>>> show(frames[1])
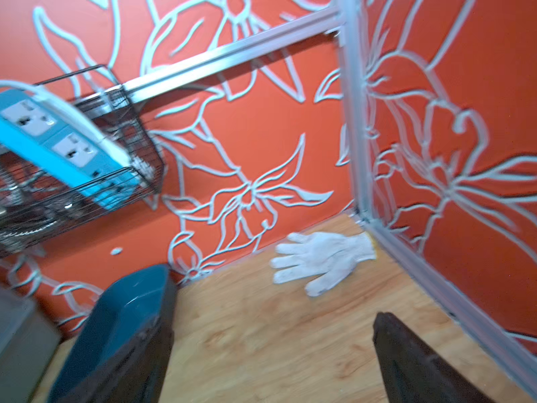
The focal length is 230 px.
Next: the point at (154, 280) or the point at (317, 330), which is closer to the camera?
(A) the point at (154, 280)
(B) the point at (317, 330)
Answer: B
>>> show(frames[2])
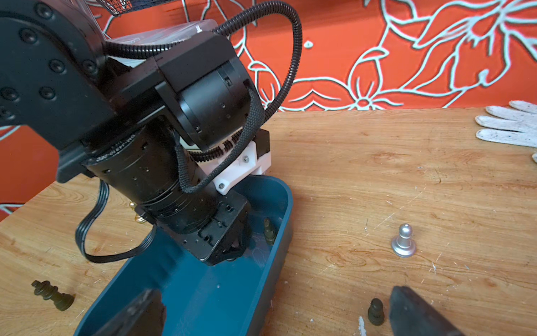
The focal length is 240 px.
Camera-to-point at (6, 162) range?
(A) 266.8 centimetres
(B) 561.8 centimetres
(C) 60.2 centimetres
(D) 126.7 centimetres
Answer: C
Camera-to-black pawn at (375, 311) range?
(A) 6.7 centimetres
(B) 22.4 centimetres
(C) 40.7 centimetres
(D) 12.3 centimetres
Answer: B
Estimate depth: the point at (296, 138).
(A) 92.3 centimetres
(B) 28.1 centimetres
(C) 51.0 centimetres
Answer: C
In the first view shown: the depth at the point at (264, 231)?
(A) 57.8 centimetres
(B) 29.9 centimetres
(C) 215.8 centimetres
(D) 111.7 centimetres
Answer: A
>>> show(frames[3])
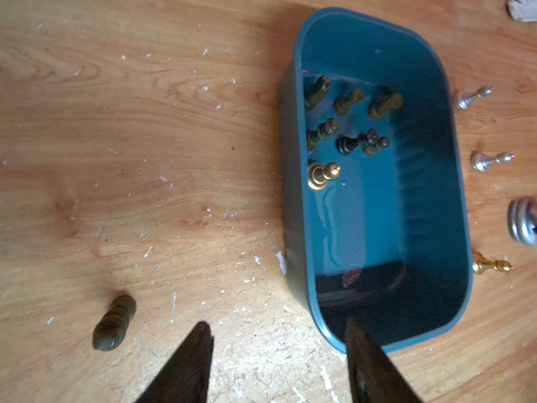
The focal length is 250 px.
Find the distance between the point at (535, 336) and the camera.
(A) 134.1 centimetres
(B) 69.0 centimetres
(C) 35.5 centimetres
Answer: C
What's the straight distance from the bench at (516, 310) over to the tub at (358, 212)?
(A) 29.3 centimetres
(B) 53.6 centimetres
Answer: A
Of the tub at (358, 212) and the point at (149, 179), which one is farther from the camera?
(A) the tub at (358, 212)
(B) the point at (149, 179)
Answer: A
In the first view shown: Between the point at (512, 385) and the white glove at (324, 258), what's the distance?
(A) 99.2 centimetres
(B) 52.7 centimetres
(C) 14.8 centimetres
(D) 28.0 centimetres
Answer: D
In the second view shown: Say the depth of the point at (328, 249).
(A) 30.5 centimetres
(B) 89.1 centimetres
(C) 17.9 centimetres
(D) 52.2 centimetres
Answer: A
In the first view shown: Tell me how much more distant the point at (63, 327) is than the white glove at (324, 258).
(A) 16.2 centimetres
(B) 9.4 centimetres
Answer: B
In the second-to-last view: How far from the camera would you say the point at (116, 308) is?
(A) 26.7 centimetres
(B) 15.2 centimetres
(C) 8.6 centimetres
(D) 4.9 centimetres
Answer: A
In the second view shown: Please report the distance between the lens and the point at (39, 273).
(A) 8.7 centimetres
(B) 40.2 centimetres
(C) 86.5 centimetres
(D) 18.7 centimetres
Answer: B
